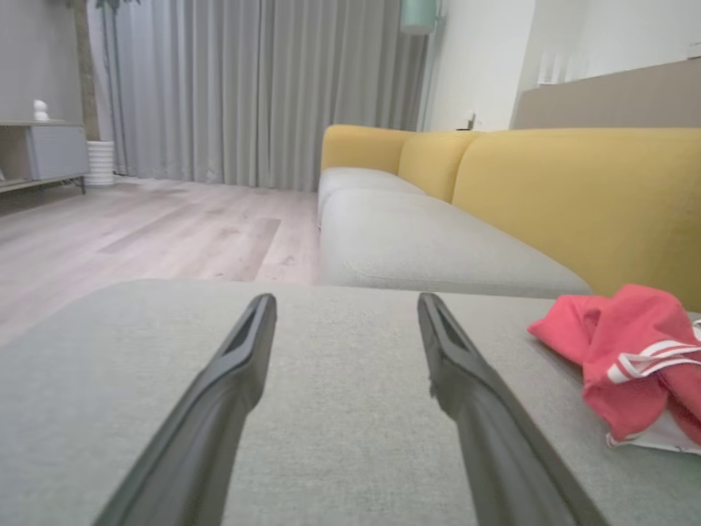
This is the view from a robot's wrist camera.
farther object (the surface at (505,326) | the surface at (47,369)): the surface at (505,326)
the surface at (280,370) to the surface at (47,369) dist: 7.8 inches
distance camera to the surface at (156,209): 95.2 inches
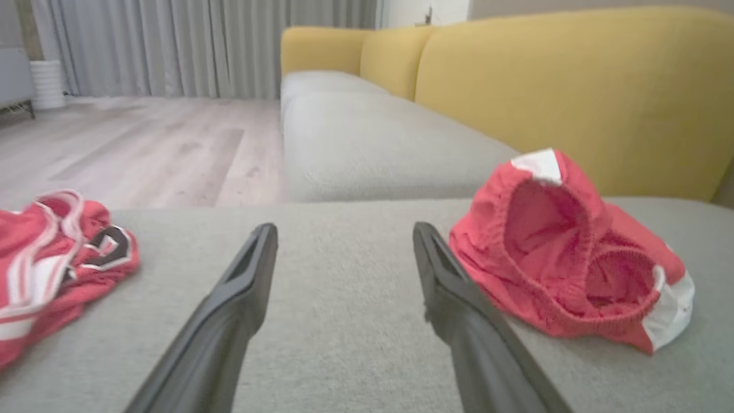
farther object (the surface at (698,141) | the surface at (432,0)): the surface at (432,0)
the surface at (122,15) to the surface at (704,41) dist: 154.7 inches
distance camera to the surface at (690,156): 26.6 inches
